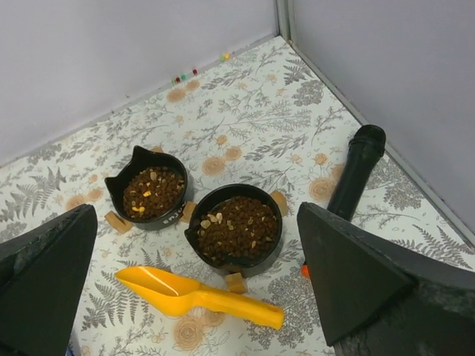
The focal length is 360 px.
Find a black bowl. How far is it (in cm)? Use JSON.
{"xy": [144, 158], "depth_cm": 59.5}
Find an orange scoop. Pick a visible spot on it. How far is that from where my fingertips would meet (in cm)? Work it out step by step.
Where the fingertips would meet: pixel (196, 212), depth: about 14.9 cm
Orange scoop: pixel (172, 291), depth: about 47.3 cm
Ahead = object depth - fingertip depth = 47.3 - 14.9 = 32.4 cm
Right of the fingertips: about -3.4 cm
Down from the fingertips: about 14.5 cm
Distance = sqrt(ahead^2 + right^2 + down^2) = sqrt(32.4^2 + (-3.4)^2 + 14.5^2) = 35.7 cm
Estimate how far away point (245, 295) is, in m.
0.485
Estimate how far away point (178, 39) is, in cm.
71.4
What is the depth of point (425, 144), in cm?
48.9
